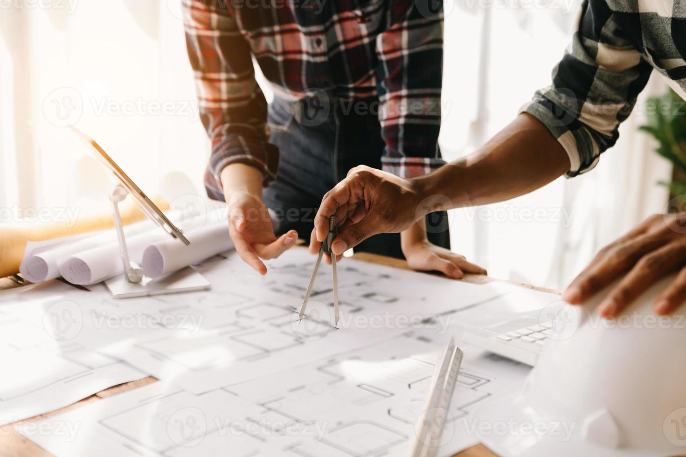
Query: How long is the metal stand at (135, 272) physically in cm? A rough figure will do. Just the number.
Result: 17
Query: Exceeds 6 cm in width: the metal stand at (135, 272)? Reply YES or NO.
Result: YES
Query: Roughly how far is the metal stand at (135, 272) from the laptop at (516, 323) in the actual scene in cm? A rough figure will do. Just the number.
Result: 57
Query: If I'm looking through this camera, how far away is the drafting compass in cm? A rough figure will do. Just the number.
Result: 113
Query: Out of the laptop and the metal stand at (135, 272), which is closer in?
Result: laptop
